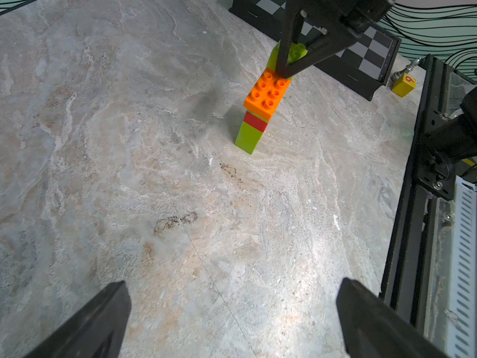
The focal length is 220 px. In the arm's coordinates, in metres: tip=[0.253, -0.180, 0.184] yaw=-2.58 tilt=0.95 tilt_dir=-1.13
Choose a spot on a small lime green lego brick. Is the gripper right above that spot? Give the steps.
Small lime green lego brick: at (248, 138)
Going straight down, the gripper lands at: (206, 287)
Gap right in the picture ≈ 0.048 m
Gap up in the picture ≈ 0.178 m
Picture right, in the arm's axes = (cos(yaw), sin(yaw)) = (cos(-2.58), sin(-2.58)) = (-0.846, -0.533)
Picture up, in the arm's axes = (-sin(yaw), cos(yaw)) = (0.533, -0.846)
Move = gap right × picture right + gap up × picture up = 0.048 × (-0.846, -0.533) + 0.178 × (0.533, -0.846) = (0.054, -0.176) m
New position = tip + move = (0.253, -0.180) + (0.054, -0.176) = (0.307, -0.356) m
Length of the move = √(0.054² + (-0.176)²) = 0.184 m
Lined up (within 0.02 m)? 0.184 ≥ 0.02, so no
